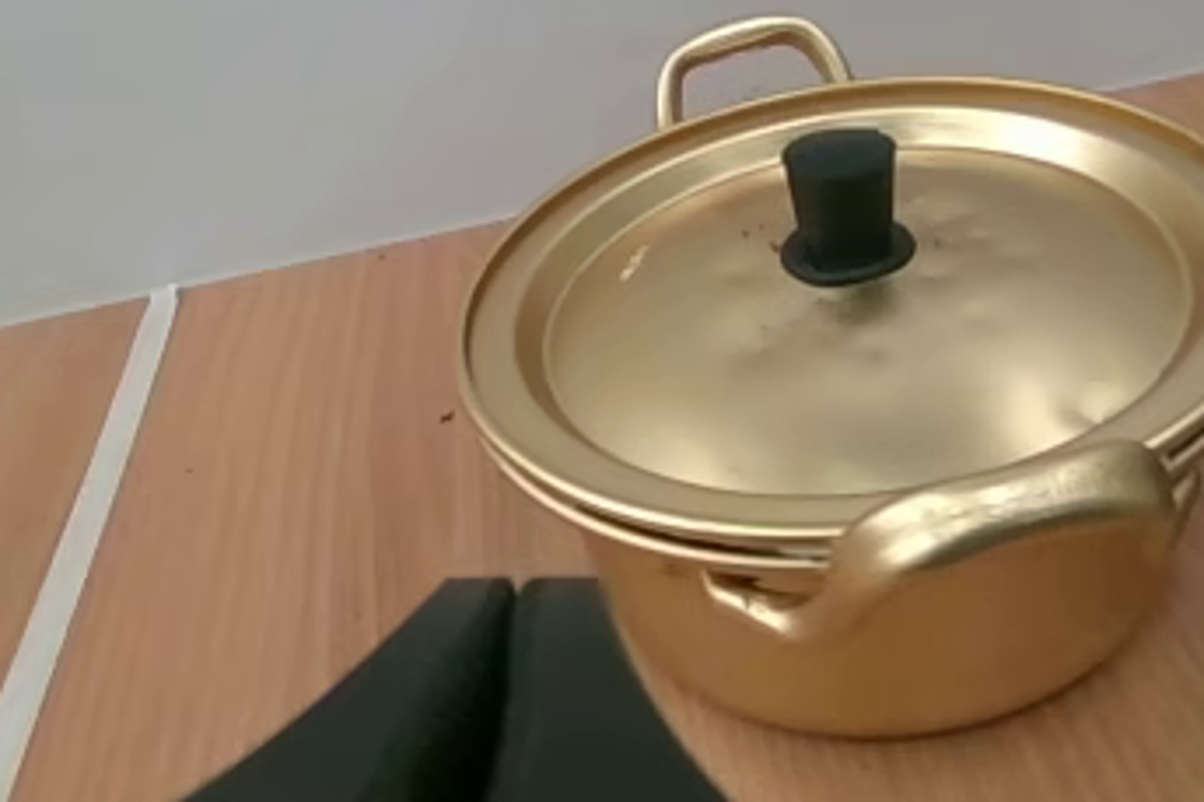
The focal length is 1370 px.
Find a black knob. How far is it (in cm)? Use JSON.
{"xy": [845, 239], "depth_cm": 27.4}
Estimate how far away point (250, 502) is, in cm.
38.3
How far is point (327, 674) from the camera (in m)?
0.320
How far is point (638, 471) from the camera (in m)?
0.250
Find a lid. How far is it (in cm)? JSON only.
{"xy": [999, 271], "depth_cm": 27.2}
